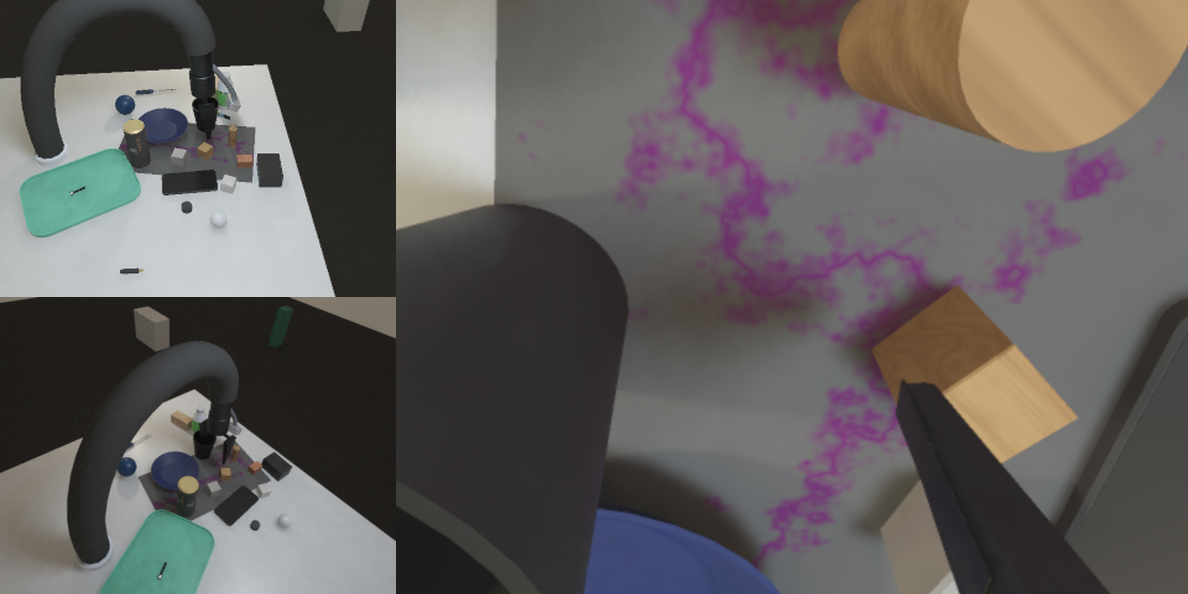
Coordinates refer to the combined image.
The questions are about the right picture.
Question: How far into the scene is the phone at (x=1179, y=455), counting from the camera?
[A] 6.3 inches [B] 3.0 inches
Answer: [A] 6.3 inches

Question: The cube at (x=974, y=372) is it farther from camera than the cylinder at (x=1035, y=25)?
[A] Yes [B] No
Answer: [A] Yes

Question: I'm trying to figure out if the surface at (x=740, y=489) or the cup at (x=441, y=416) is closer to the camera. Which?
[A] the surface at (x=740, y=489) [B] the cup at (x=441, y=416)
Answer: [B] the cup at (x=441, y=416)

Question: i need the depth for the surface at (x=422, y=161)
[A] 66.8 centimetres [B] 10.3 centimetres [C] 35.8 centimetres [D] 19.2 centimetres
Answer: [B] 10.3 centimetres

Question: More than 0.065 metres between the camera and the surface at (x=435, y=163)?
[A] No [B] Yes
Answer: [B] Yes

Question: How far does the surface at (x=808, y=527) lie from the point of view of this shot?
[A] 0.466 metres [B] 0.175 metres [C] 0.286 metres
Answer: [B] 0.175 metres

